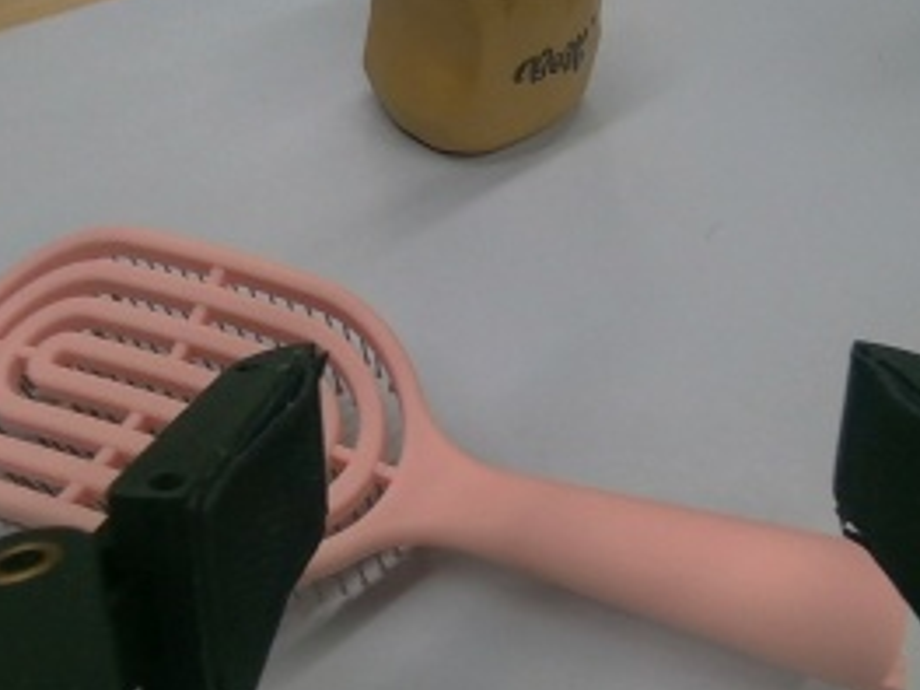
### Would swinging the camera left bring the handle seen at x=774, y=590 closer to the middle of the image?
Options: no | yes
no

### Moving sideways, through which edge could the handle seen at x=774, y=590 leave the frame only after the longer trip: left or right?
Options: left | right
left

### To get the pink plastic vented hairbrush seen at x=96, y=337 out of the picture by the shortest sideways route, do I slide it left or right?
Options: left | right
left

